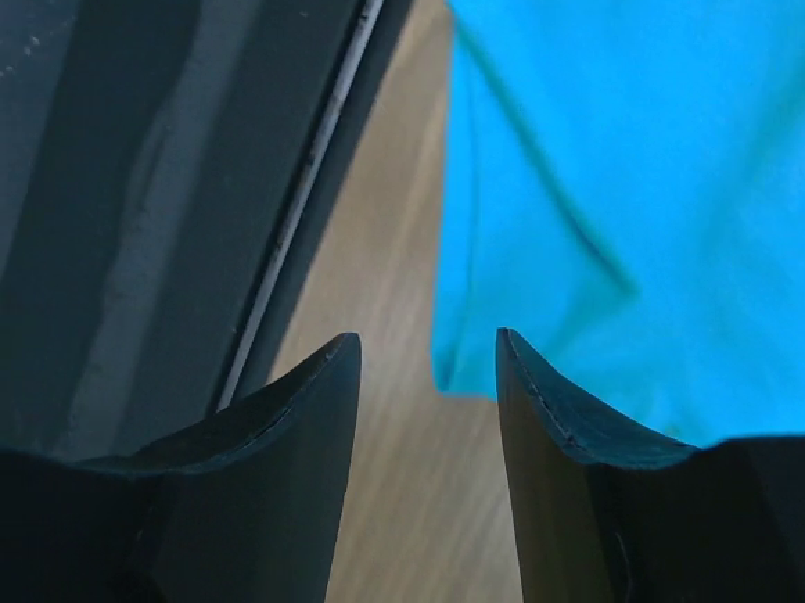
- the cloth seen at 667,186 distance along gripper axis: 0.065 meters
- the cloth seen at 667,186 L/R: Right
